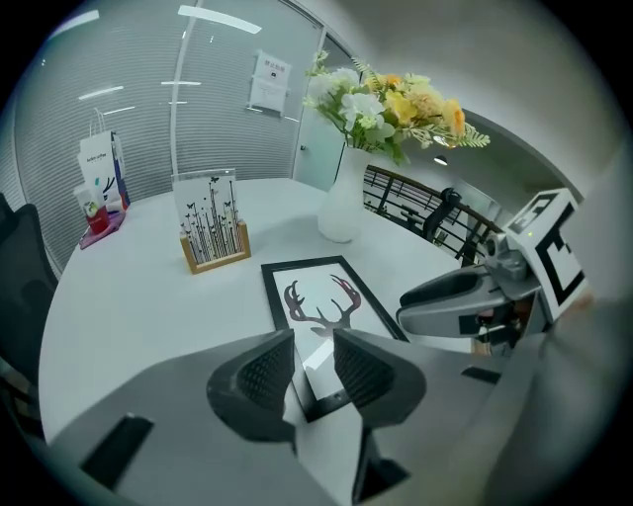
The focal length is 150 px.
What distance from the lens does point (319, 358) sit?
13.8 centimetres

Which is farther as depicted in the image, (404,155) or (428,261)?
(428,261)

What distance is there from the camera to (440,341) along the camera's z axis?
0.174m

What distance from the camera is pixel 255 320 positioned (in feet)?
0.542

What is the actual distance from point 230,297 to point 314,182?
260.7cm

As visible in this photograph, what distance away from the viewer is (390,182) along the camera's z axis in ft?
6.152

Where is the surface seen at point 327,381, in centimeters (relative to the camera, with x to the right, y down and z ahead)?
(1.2, 12.5, 11.9)

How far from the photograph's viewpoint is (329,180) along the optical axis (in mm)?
2252

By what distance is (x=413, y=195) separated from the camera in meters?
3.211

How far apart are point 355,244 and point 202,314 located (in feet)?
1.095

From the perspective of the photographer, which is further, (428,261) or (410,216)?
(410,216)

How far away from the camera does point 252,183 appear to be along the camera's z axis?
68.3 centimetres

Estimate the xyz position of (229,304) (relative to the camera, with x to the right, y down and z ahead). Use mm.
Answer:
(-112, 66, 173)

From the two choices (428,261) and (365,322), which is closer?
(365,322)

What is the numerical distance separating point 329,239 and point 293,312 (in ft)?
0.712

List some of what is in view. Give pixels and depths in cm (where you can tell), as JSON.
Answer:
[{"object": "stand", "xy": [213, 232], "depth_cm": 20.2}, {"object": "dark railing", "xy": [415, 208]}, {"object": "vase", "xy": [343, 208], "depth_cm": 29.6}]

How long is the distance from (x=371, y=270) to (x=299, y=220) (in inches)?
9.25

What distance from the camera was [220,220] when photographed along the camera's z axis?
203mm
